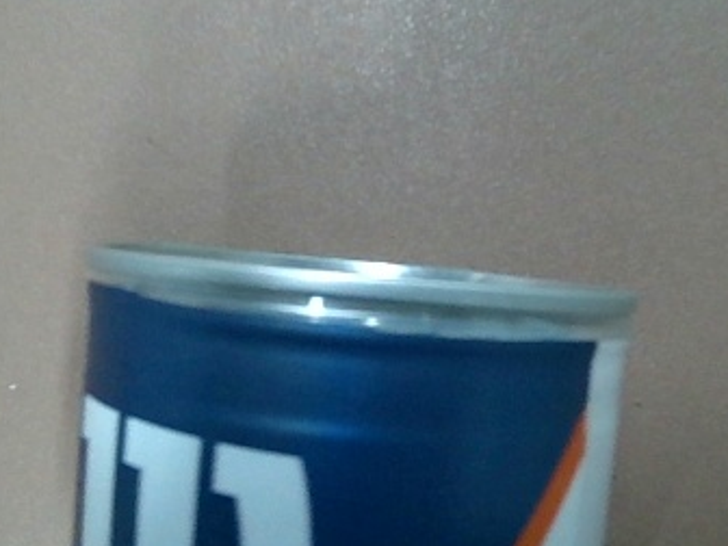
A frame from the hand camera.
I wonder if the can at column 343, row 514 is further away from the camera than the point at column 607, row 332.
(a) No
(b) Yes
a
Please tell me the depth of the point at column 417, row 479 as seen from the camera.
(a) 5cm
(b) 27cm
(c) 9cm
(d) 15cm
c
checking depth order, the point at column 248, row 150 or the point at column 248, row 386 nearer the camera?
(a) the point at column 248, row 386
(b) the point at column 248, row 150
a
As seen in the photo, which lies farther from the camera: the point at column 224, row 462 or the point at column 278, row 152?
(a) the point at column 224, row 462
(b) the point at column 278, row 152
b
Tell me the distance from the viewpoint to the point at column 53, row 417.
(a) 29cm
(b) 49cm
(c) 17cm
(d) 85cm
c
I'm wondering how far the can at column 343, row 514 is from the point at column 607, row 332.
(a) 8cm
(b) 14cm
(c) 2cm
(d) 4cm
a
